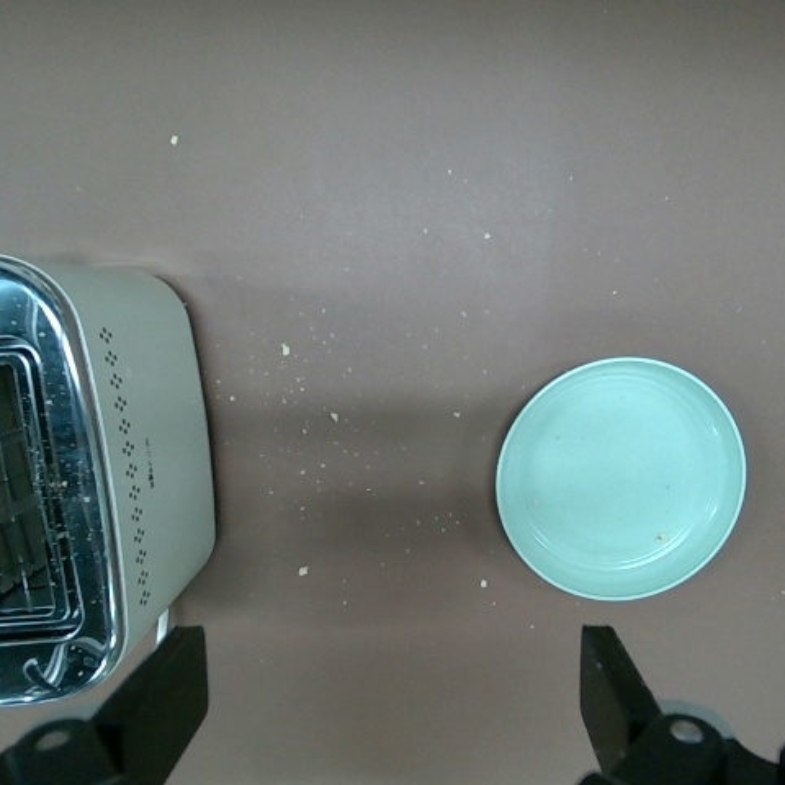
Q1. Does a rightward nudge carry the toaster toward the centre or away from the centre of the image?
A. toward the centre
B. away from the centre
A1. A. toward the centre

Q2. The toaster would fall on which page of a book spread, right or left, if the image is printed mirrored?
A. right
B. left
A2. A. right

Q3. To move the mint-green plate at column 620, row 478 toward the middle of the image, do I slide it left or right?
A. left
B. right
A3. A. left

